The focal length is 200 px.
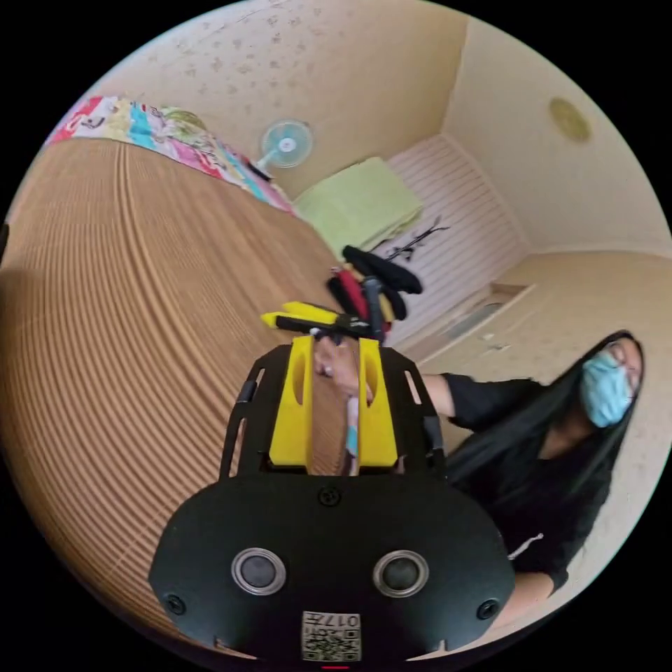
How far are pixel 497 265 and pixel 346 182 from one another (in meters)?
2.381

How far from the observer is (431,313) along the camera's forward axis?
8.710 feet

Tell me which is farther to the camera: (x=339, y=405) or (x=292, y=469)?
(x=339, y=405)

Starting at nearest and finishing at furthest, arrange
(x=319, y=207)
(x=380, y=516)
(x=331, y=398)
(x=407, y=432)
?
(x=380, y=516) < (x=407, y=432) < (x=331, y=398) < (x=319, y=207)

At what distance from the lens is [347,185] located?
1857 mm

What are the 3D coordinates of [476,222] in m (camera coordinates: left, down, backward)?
(-1.925, -1.714, -2.070)

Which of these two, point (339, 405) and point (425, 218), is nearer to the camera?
point (339, 405)

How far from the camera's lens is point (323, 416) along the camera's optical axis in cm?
29.3

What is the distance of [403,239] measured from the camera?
2284 millimetres

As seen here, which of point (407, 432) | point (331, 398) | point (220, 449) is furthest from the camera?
point (331, 398)

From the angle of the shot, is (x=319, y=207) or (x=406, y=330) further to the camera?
(x=406, y=330)

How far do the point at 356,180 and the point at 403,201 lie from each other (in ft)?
1.969

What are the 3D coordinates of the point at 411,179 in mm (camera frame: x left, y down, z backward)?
(-983, -2239, -2032)

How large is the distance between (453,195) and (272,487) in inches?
129.36

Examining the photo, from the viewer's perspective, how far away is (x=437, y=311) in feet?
8.631

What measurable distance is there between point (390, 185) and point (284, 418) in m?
2.658

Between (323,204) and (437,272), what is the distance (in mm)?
1722

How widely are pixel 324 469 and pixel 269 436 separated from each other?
0.215 m

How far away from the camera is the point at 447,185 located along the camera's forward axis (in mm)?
1965

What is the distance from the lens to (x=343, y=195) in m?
1.886

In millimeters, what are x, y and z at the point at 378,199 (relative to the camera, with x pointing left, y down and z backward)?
(-439, -1652, -1881)

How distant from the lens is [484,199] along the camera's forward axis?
191.1 cm

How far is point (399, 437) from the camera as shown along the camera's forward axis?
0.225 ft
